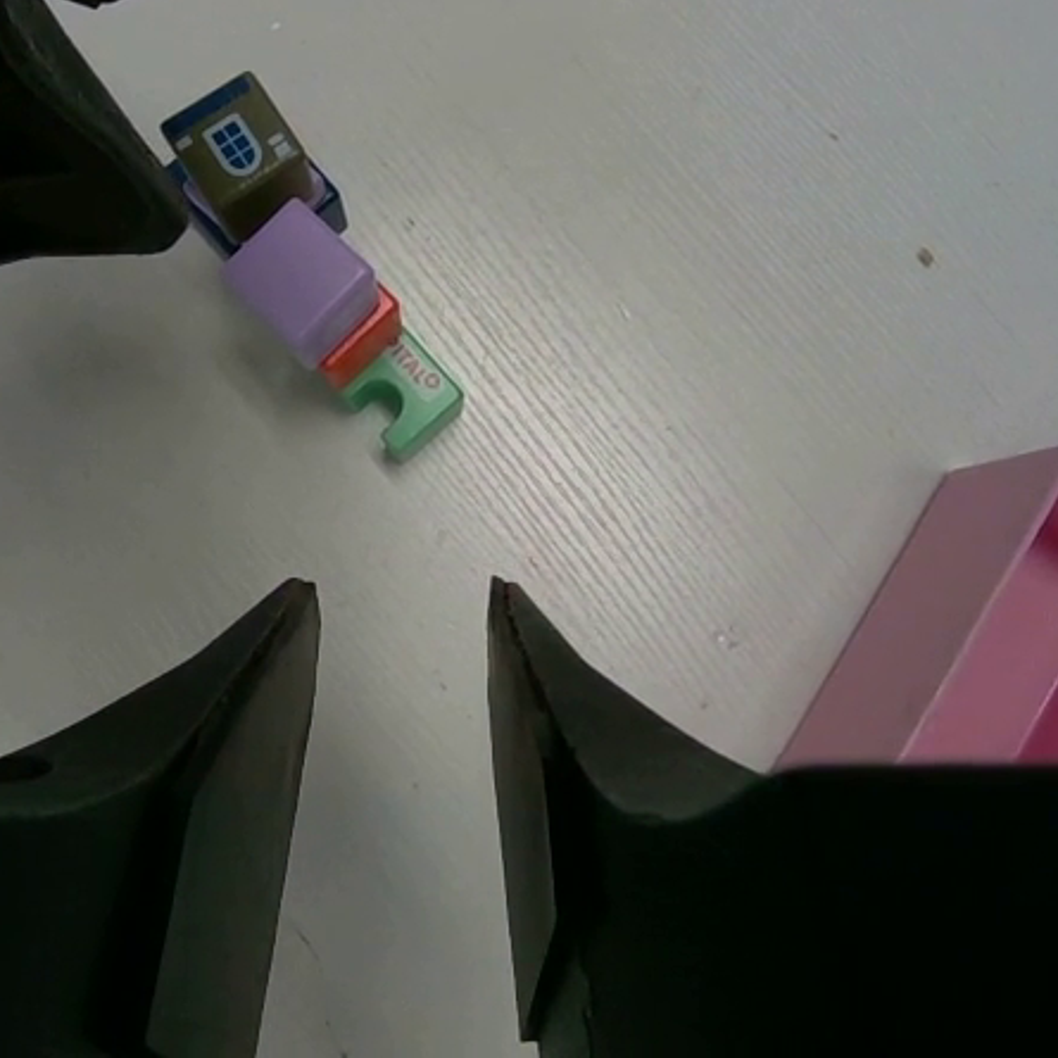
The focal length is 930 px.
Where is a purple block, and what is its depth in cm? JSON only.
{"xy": [310, 286], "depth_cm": 24.2}
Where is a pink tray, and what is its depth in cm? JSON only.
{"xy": [1028, 631], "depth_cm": 32.2}
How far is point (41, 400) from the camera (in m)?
0.330
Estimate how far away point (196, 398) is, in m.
0.331
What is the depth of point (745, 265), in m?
0.336
